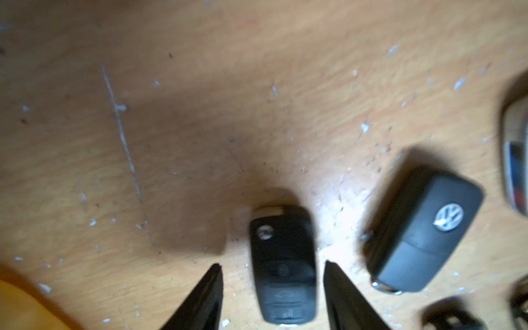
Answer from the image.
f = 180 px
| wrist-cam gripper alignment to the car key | right 0.2 in, up 0.6 in |
